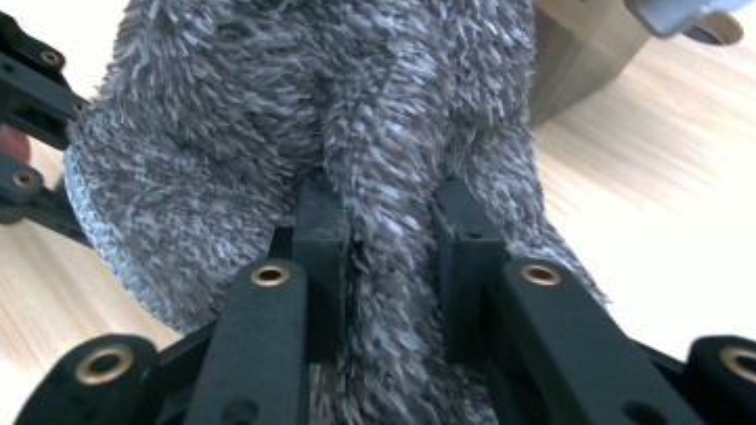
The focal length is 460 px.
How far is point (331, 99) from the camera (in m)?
0.093
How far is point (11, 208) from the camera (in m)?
0.131
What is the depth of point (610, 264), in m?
0.219
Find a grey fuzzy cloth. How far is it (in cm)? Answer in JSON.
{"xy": [315, 57], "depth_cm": 9.3}
